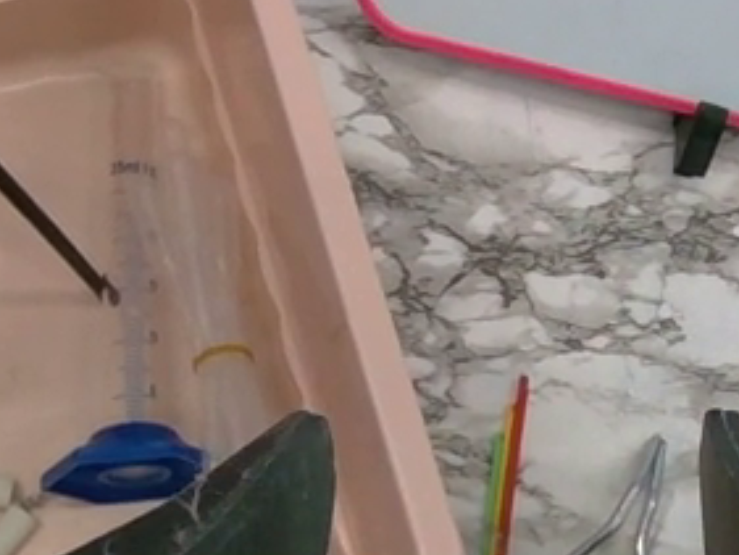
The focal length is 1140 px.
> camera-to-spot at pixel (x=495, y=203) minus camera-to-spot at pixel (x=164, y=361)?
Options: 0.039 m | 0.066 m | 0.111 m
0.066 m
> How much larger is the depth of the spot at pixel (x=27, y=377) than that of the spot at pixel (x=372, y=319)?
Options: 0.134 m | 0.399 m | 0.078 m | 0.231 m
0.134 m
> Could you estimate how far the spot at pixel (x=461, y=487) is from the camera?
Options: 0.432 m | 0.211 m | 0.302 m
0.432 m
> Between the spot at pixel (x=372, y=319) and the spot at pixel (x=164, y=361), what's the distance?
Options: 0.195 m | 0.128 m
0.128 m
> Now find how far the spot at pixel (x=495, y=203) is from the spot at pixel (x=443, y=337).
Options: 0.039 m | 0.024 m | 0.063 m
0.063 m
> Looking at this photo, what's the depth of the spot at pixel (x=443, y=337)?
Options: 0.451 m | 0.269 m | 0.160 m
0.451 m
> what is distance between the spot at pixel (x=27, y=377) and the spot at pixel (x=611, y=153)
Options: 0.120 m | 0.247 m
0.247 m
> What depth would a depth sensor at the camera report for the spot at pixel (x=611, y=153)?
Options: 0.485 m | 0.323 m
0.485 m
